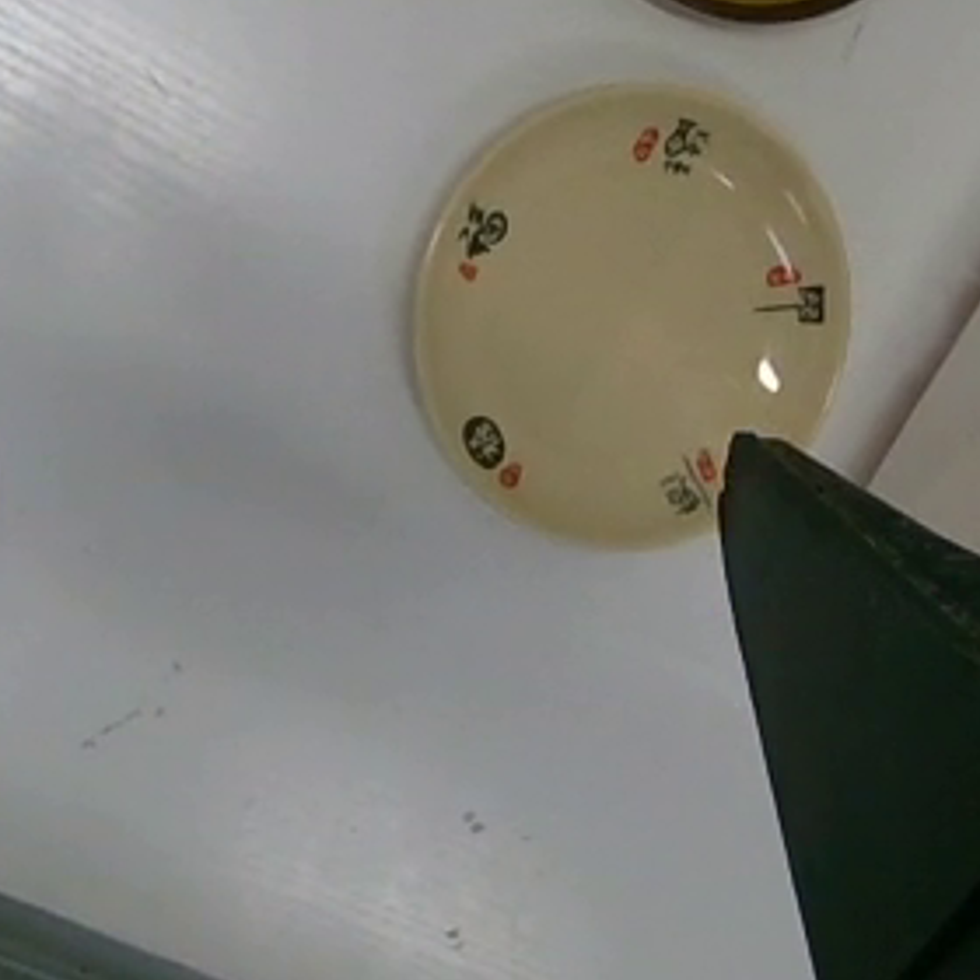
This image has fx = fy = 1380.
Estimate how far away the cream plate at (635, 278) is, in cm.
45.4
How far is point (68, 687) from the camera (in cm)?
42.8
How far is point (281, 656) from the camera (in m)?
0.443
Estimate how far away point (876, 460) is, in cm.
48.2
